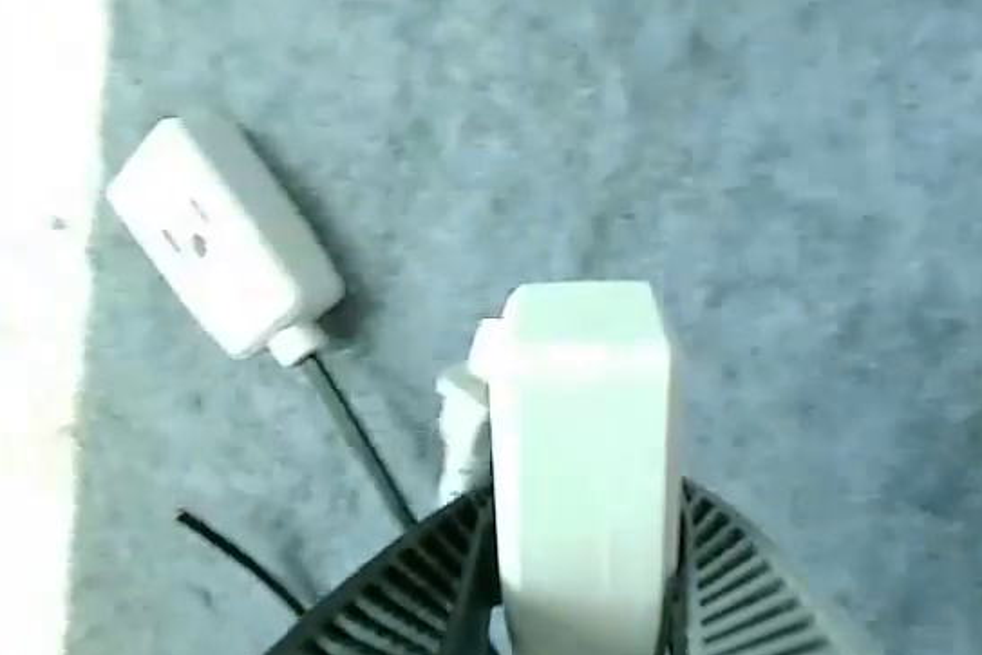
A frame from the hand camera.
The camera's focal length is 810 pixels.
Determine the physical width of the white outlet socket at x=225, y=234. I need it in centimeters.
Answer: 3.5 centimeters
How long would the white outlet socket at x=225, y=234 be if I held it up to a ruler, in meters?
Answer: 0.052 meters
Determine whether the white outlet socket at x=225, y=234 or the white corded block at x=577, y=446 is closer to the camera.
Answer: The white corded block
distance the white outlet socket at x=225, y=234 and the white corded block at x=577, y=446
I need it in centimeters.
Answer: 11.6 centimeters
